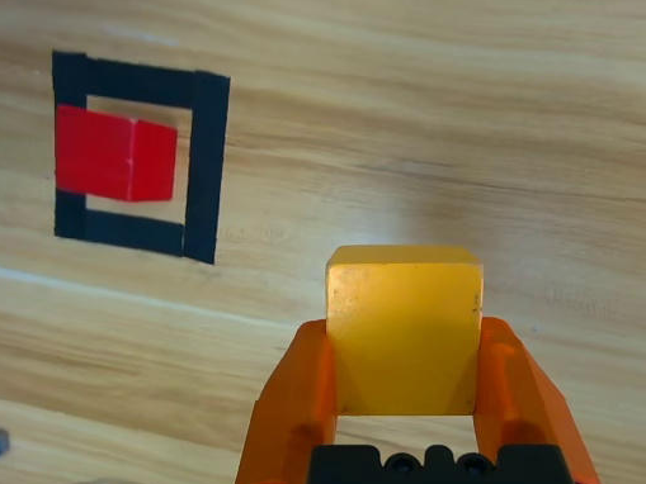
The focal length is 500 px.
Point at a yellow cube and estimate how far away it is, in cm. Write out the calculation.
Pixel: (402, 318)
Edges: (328, 330), (480, 330)
Size in pixels = 480 − 328 = 152 px
Physical size ≈ 4.0 cm
Depth = focal length × physical size ÷ size in pixels = 500 × 4.0 ÷ 152 = 13.2 cm
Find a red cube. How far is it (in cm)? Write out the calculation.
Pixel: (109, 156)
Edges: (106, 196), (120, 116)
Size in pixels = √((120 − 106)² + (196 − 116)²) = 81 px
Physical size ≈ 3.9 cm
Depth = focal length × physical size ÷ size in pixels = 500 × 3.9 ÷ 81 = 24.1 cm
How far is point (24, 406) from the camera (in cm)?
33.0
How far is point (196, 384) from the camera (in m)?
0.309
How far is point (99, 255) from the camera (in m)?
0.296
